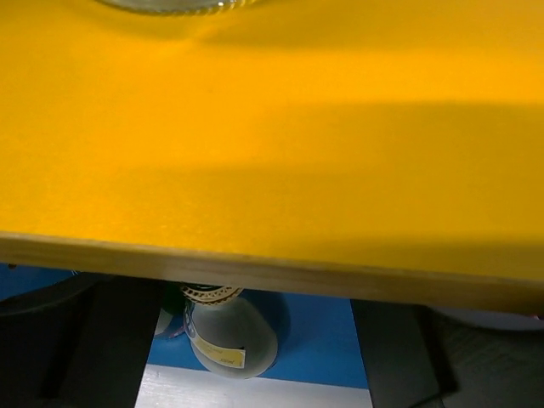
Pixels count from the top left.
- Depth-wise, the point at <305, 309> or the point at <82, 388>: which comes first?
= point at <82, 388>
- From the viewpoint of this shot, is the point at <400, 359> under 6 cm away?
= No.
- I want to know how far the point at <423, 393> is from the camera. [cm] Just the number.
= 7.5
